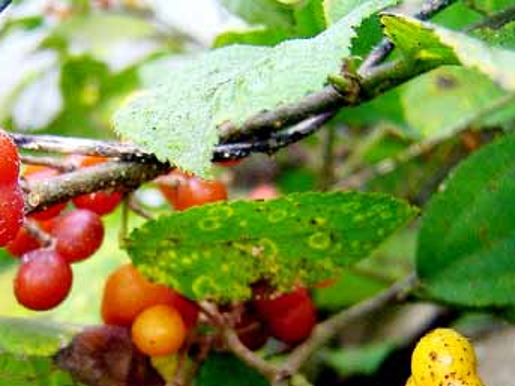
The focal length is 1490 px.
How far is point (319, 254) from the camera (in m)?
0.153
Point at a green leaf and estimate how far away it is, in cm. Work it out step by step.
Location: (265, 241)
Endpoints: (135, 262), (412, 214)
Apparent span = √((412 - 135)² + (262 - 214)²) = 281 px
True span ≈ 2.9 cm
Distance from the camera = focal length · true span / apparent span = 1490 · 2.9 / 281 = 15.4 cm
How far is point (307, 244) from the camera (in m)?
0.151
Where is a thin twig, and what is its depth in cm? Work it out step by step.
Location: (343, 322)
Endpoints: (280, 370), (415, 275)
Apparent span = √((415 - 280)² + (370 - 275)²) = 165 px
True span ≈ 1.9 cm
Distance from the camera = focal length · true span / apparent span = 1490 · 1.9 / 165 = 17.2 cm
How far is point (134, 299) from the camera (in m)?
0.161
